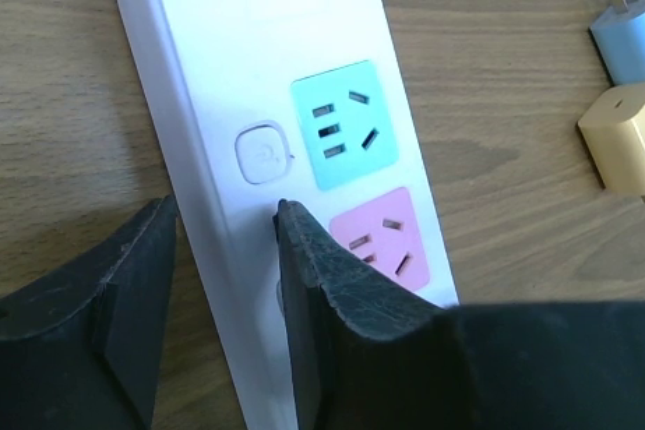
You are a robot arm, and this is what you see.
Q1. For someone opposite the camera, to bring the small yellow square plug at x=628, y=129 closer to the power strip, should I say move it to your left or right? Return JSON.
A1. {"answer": "right"}

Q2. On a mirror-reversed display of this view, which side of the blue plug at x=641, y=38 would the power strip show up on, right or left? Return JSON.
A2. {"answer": "right"}

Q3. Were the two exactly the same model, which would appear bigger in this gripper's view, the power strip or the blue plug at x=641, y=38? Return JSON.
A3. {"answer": "the power strip"}

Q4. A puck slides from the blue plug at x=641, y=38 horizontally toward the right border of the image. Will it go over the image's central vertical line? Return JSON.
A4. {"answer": "no"}

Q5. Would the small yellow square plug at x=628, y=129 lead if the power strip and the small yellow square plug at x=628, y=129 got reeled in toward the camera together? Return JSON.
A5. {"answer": "no"}

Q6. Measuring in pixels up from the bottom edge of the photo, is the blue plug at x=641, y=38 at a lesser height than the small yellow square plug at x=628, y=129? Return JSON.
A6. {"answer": "no"}

